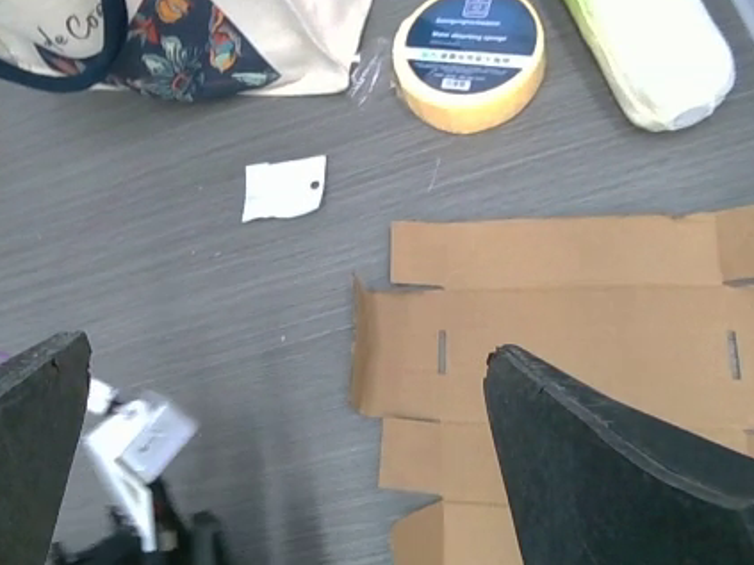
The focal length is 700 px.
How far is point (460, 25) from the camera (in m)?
0.51
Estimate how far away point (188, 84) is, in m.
0.56
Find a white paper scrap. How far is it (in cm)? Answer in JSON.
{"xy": [284, 191], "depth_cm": 54.8}
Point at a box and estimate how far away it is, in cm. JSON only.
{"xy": [633, 303], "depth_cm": 44.7}
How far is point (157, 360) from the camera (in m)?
0.53
